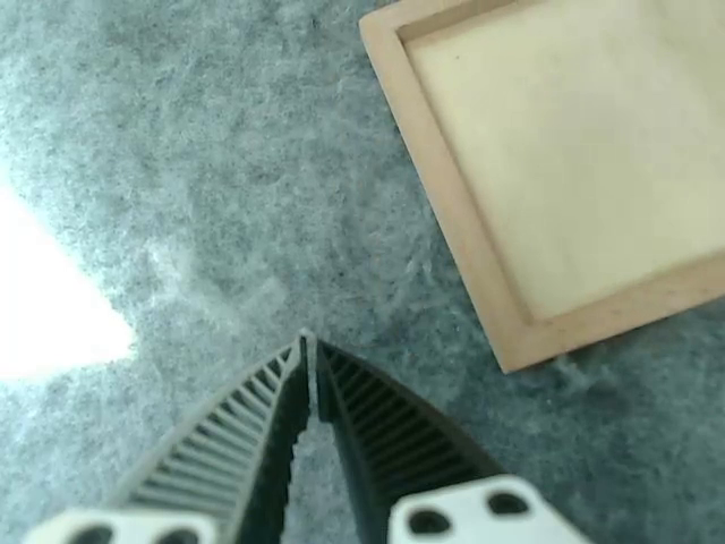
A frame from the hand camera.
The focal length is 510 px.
Question: Tell me the distance between the point at <350, 62> and the point at <175, 394>. Give it in mm. No need to be exact.
Answer: Approximately 122 mm

Question: How far is the point at <434, 334> to the point at <156, 478>? Give it in mm. No need to be exact.
Answer: Approximately 87 mm

Question: From where this photo was taken, how far away is the point at <88, 82>? Give it in mm. No need to be exact.
Answer: Approximately 189 mm

